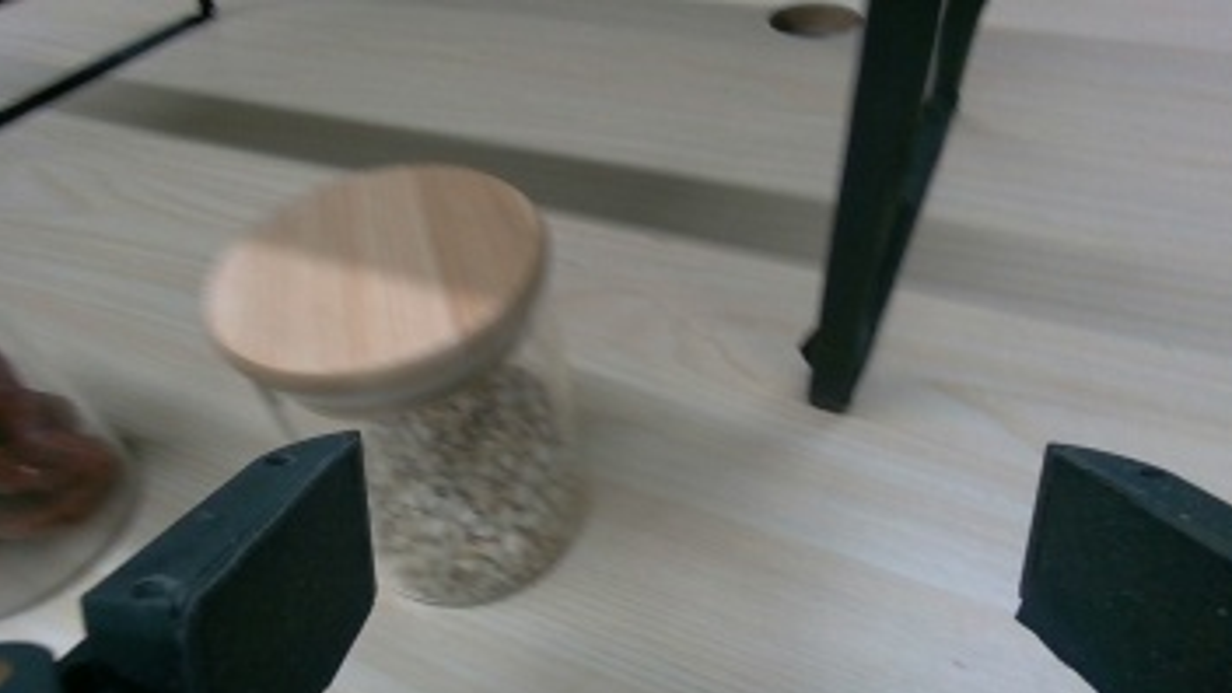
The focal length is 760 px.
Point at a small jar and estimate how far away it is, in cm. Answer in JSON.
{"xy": [5, 463], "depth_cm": 18.1}
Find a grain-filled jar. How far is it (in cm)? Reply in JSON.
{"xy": [376, 316], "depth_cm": 13.6}
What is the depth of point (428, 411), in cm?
13.9
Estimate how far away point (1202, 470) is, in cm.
20.3
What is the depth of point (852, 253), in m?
0.18
